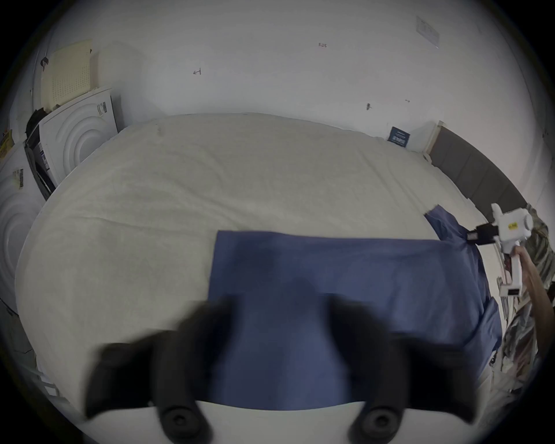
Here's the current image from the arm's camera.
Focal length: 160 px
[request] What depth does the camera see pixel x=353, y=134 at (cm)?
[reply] Pixel x=353, y=134 sits about 68.5 centimeters away.
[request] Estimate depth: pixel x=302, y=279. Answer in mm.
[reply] Close to 176 millimeters.
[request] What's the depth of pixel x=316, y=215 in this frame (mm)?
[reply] Approximately 251 millimeters.
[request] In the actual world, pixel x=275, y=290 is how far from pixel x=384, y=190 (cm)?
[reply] Around 35.6 centimeters.
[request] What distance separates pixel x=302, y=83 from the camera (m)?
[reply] Roughly 0.651 meters from the viewpoint.
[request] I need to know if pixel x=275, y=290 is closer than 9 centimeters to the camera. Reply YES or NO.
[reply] NO
